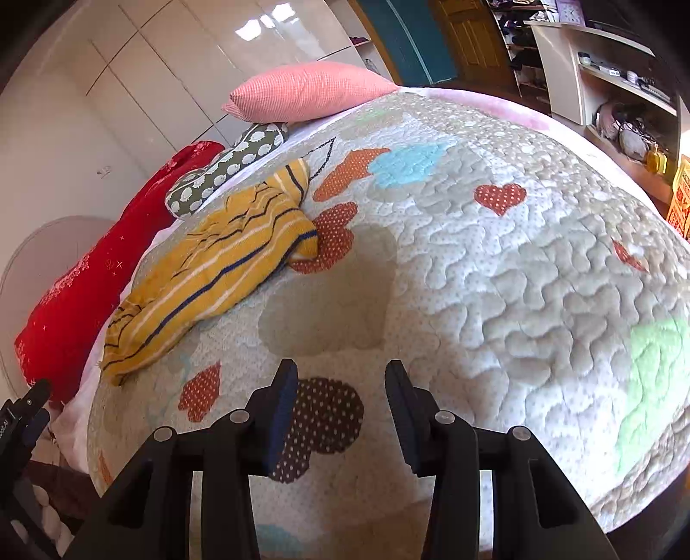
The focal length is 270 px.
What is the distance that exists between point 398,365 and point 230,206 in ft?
1.38

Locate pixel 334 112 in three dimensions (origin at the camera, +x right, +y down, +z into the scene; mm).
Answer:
(-15, -500, 594)

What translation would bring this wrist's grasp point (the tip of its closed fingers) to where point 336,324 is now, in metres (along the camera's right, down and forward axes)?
(-0.004, -0.018, 0.048)

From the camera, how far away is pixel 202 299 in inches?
9.28

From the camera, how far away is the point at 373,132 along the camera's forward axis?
34.9cm

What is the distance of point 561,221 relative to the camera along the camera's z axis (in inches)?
5.15

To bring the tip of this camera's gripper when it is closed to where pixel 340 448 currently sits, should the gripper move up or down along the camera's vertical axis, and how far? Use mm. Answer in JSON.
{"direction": "down", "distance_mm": 42}

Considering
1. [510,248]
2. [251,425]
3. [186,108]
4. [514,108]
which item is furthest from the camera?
[186,108]

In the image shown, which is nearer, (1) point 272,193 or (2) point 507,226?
(2) point 507,226

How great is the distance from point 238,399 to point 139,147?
8.698 feet

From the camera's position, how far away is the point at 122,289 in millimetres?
644

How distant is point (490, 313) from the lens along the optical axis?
12.7 cm

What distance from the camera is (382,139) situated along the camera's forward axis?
324 mm

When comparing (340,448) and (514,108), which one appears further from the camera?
(514,108)

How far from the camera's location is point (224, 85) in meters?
1.42

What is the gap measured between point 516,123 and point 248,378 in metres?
0.39

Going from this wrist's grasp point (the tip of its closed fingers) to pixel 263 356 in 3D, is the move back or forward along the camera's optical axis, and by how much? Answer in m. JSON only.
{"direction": "forward", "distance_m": 0.062}

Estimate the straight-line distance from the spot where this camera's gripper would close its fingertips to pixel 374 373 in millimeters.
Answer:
21

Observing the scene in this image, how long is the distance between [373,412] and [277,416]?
0.196 feet

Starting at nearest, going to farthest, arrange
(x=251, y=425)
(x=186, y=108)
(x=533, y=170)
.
(x=251, y=425) → (x=533, y=170) → (x=186, y=108)

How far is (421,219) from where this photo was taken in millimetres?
196

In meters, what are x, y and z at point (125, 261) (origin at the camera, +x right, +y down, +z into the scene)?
(-0.689, -0.113, 0.637)

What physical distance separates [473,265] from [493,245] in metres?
0.02

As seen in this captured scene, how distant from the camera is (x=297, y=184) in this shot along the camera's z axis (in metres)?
0.33

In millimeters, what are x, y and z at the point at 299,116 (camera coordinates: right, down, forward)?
(-102, -457, 552)

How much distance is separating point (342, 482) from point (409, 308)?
0.349ft

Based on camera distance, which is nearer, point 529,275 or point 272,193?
point 529,275
